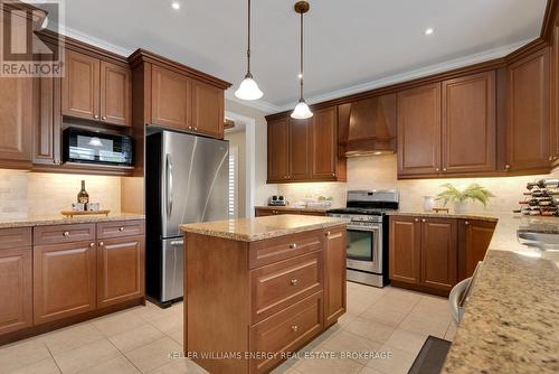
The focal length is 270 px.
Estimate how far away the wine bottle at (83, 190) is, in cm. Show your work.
Opposite edges: (83, 179), (83, 204)
Actual size ~ 24.9 cm
Size in pixels = 204 - 179 = 25 px
Distance = focal length * actual size / size in pixels = 270 * 24.9 / 25 = 268.9 cm
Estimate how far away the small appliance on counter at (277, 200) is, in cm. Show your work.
Opposite edges: (267, 202), (287, 202)
Actual size ~ 35.7 cm
Size in pixels = 287 - 267 = 20 px
Distance = focal length * actual size / size in pixels = 270 * 35.7 / 20 = 481.9 cm
